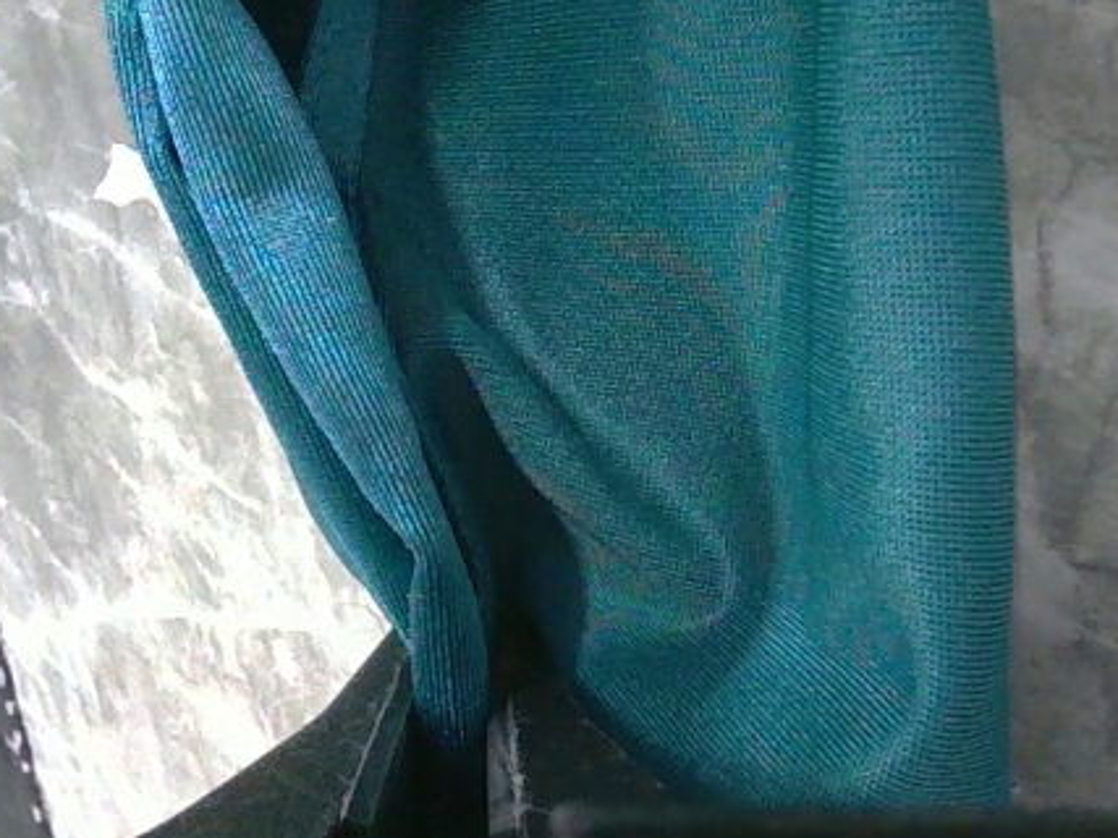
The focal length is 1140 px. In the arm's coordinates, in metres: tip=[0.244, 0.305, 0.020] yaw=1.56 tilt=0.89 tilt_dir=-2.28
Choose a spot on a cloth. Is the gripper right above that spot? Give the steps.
Cloth: at (585, 179)
Spot straight below the gripper: (519, 633)
Gap right in the picture ≈ 0.015 m
Gap up in the picture ≈ 0.060 m
Picture right, in the arm's axes = (cos(yaw), sin(yaw)) = (cos(1.56), sin(1.56)) = (0.011, 1.000)
Picture up, in the arm's axes = (-sin(yaw), cos(yaw)) = (-1.000, 0.011)
Move = gap right * picture right + gap up * picture up = 0.015 * (0.011, 1.000) + 0.060 * (-1.000, 0.011) = (-0.060, 0.016) m
Target = tip + move = (0.244, 0.305) + (-0.060, 0.016) = (0.184, 0.321) m
Length of the move = sqrt((-0.060)^2 + 0.016^2) = 0.062 m
Lined up (within 0.02 m)? 0.062 >= 0.02, so no
